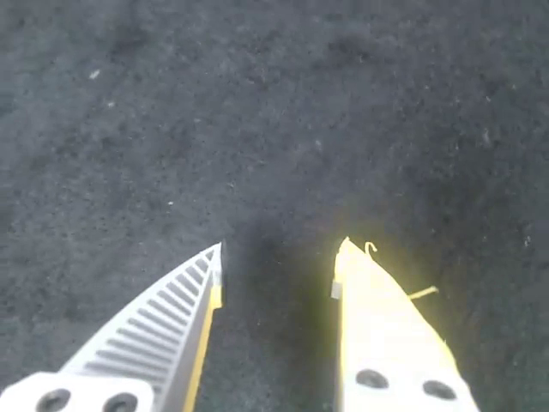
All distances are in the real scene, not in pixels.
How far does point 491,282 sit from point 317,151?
0.277 ft

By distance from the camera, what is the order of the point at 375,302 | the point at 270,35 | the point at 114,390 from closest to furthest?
the point at 114,390 < the point at 375,302 < the point at 270,35

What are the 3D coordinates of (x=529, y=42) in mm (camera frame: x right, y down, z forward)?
(93, -55, 136)

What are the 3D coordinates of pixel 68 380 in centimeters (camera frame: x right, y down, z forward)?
(-3.5, 3.2, 7.0)

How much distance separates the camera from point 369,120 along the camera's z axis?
13.5 cm

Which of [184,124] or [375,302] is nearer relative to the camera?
[375,302]

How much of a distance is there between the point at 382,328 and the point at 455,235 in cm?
7.5

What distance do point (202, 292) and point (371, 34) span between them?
0.326 feet

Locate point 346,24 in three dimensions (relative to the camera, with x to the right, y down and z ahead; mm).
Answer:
(27, -58, 130)

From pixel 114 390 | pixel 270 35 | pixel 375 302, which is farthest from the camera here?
pixel 270 35

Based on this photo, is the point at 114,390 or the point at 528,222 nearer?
the point at 114,390

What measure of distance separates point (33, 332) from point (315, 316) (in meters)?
0.100

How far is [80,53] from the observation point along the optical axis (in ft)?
0.414

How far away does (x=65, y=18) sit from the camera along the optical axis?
0.124 m

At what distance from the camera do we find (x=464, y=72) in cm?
13.6

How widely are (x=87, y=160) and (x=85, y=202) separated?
0.048 feet

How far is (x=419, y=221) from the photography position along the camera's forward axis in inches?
5.63

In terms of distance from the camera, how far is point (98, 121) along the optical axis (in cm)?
12.9

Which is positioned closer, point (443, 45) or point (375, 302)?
point (375, 302)

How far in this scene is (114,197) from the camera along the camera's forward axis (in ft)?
0.437

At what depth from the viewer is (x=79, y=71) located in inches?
5.00

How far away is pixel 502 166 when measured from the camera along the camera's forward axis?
142 millimetres

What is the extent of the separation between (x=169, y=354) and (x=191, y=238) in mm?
58
